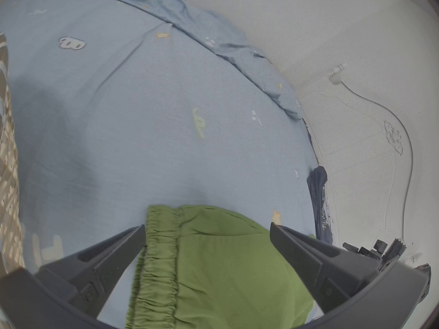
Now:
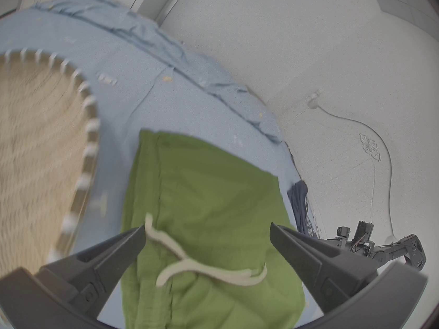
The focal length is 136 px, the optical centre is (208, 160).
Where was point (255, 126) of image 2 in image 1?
[274, 99]
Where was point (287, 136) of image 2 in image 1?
[305, 113]
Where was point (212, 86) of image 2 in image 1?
[223, 47]
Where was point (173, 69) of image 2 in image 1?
[171, 25]
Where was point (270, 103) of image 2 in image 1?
[286, 74]
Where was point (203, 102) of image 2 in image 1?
[211, 65]
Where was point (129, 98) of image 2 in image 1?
[100, 62]
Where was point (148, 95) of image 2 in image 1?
[130, 56]
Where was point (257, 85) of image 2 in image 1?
[272, 53]
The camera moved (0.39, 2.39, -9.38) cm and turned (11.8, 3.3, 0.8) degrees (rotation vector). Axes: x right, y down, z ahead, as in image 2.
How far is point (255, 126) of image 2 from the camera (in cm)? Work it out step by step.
In image 1: (274, 99)
Lens distortion: too large to triangulate
Depth ≈ 70.3 cm
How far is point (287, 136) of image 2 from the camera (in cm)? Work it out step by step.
In image 1: (305, 113)
Lens distortion: too large to triangulate
Depth ≈ 113.2 cm
